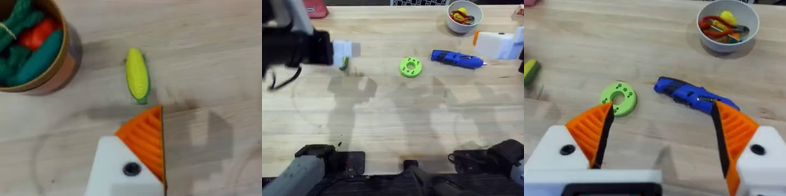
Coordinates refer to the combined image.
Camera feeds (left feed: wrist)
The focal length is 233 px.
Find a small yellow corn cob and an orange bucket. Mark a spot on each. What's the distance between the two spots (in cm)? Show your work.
Small yellow corn cob: pixel (137, 73), depth ≈ 37.2 cm
Orange bucket: pixel (48, 76), depth ≈ 31.0 cm
Gap in the image plane ≈ 11.3 cm
Depth gap = 37.2 - 31.0 = 6.2 cm
Straight-line distance = √(gap in the image plane² + depth gap²) = √(11.3² + 6.2²) = 12.9 cm
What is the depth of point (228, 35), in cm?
44.6
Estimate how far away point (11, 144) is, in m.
0.367
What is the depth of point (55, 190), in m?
0.362
